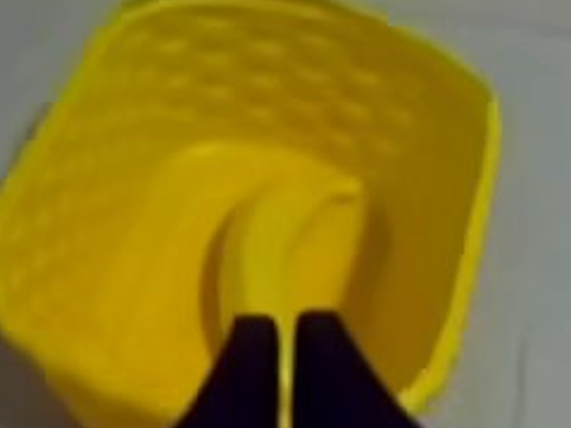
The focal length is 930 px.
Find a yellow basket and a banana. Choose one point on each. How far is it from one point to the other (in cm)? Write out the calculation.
Yellow basket: pixel (96, 174), depth ≈ 44.6 cm
Banana: pixel (296, 234), depth ≈ 48.6 cm
Difference in the image plane ≈ 10.3 cm
Depth difference = 48.6 - 44.6 = 4.0 cm
Distance = √(difference in the image plane² + depth difference²) = √(10.3² + 4.0²) = 11.0 cm
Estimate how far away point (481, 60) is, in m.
0.609
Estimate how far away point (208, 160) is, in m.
0.515
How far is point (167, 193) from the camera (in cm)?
49.8
